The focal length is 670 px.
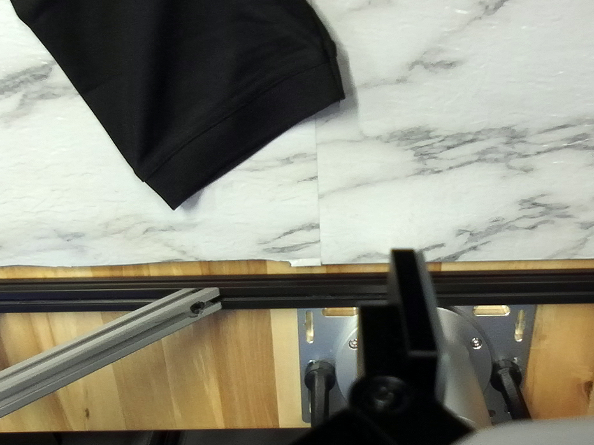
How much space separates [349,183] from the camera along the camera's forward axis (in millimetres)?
475

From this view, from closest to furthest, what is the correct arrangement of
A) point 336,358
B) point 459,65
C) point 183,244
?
point 459,65
point 183,244
point 336,358

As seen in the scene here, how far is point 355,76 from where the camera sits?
1.453ft

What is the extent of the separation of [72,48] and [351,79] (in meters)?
0.179

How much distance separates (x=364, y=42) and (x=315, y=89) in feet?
0.140

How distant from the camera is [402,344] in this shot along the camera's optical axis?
0.116 metres

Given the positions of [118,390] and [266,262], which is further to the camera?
[118,390]

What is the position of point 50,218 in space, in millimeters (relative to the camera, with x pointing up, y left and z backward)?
(2, 179, -499)

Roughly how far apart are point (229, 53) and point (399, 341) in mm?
347

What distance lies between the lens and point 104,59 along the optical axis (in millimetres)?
445

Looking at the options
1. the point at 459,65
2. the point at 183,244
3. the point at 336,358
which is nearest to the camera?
the point at 459,65

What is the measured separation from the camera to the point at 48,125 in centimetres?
46.8

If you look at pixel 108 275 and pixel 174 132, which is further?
pixel 108 275

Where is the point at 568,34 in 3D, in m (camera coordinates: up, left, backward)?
(0.118, -0.172, -0.424)

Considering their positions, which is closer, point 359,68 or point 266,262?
point 359,68

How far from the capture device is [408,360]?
0.358 ft

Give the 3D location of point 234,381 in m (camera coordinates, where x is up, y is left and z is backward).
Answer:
(-0.136, 0.052, -0.566)

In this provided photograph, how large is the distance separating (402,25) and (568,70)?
112 mm

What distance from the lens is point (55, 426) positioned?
0.598 metres

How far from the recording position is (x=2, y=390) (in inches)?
16.10

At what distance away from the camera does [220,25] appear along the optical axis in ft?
1.411

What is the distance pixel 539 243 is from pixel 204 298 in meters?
0.251

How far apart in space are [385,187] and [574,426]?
1.320ft
